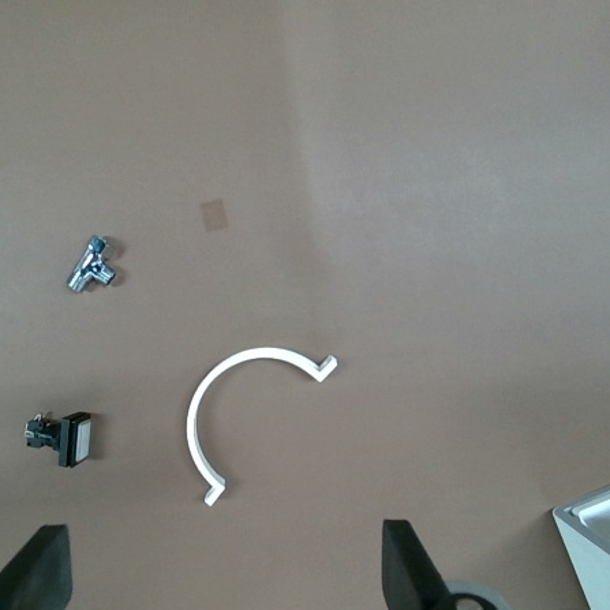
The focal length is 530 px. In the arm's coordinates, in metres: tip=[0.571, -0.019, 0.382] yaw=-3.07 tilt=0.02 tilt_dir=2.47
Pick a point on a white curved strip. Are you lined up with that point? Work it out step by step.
White curved strip: at (317, 371)
Spot straight below the gripper: (248, 357)
Error right in the image ≈ 0.070 m
Error up in the image ≈ -0.015 m
Image right, in the arm's axes = (cos(yaw), sin(yaw)) = (cos(-3.07), sin(-3.07)) = (-0.997, -0.072)
Image up, in the arm's axes = (-sin(yaw), cos(yaw)) = (0.072, -0.997)
Move = error right * image right + error up * image up = 0.070 * (-0.997, -0.072) + (-0.015) * (0.072, -0.997) = (-0.071, 0.010) m
Target = tip + move = (0.571, -0.019) + (-0.071, 0.010) = (0.500, -0.009) m
Distance to move = sqrt((-0.071)^2 + 0.010^2) = 0.072 m
Lined up (within 0.02 m)? 0.072 >= 0.02, so no
